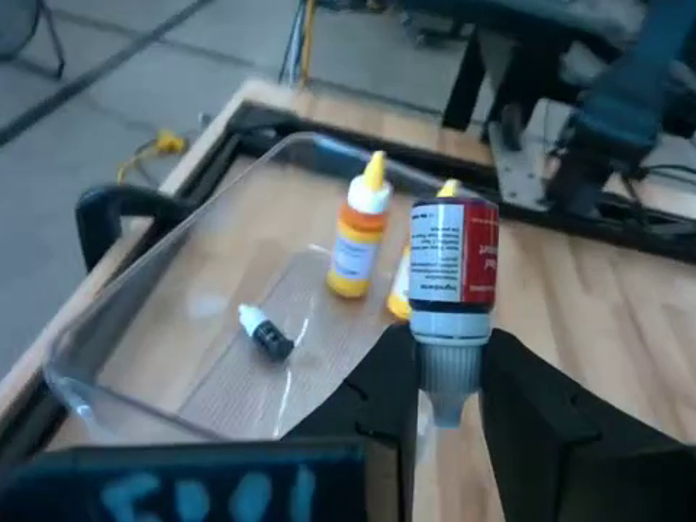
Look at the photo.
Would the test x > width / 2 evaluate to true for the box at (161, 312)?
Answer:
no
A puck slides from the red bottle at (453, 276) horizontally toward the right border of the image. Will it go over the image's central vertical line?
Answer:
no
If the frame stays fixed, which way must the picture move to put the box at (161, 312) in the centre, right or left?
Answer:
right
